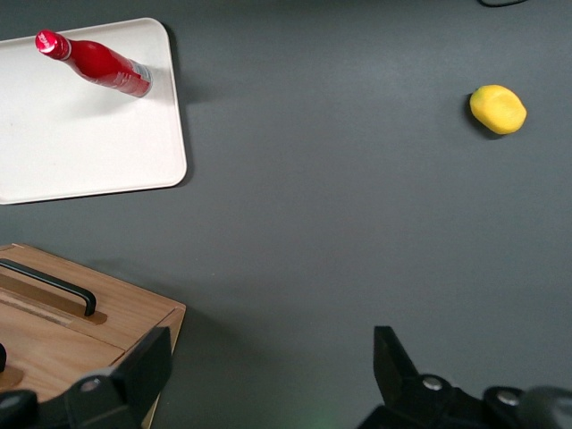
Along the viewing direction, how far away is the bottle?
17.0 inches
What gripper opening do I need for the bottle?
2.0 inches
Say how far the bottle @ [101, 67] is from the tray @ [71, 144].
8.3 inches
